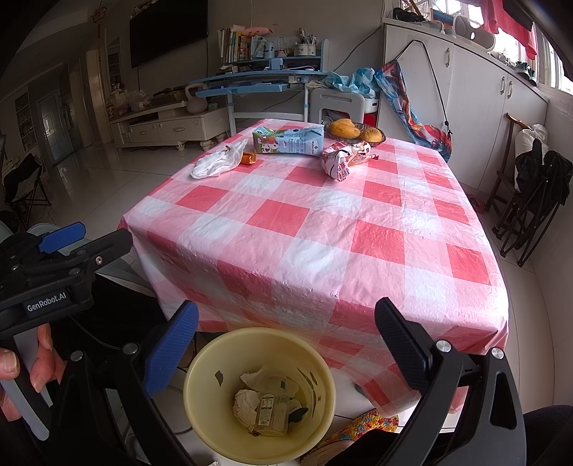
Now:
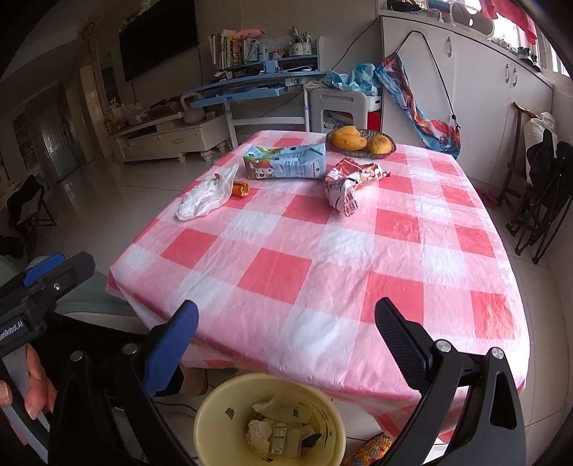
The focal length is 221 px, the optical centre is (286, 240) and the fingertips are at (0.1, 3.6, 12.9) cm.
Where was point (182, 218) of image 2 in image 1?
[196, 177]
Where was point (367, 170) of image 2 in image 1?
[358, 145]
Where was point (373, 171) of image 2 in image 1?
[363, 146]
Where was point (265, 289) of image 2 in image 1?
[270, 226]
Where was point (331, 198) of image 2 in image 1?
[327, 167]
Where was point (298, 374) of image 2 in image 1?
[298, 287]
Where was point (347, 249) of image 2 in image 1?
[339, 204]
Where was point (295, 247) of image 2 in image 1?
[295, 200]
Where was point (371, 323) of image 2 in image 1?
[360, 253]
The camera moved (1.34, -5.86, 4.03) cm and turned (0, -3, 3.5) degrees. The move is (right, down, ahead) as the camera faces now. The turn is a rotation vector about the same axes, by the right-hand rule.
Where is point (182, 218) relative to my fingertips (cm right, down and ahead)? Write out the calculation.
In image 1: (196, 177)
Lens distortion: too large to triangulate
Estimated depth: about 27.3 cm
Right of the camera: about -13.9 cm
Down from the camera: about -3.0 cm
Offset = (right, down, depth) - fingertips = (-13.9, -3.0, 27.3) - (0.1, 3.6, 12.9) = (-14.0, -6.6, 14.4) cm
Between the fingers? no
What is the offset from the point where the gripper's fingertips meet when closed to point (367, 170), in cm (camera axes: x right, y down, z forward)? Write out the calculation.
In image 1: (358, 145)
Lens distortion: too large to triangulate
Estimated depth: about 22.8 cm
Right of the camera: about 9.1 cm
Down from the camera: about -7.9 cm
Offset = (right, down, depth) - fingertips = (9.1, -7.9, 22.8) - (0.1, 3.6, 12.9) = (9.0, -11.5, 9.9) cm
Between the fingers? no
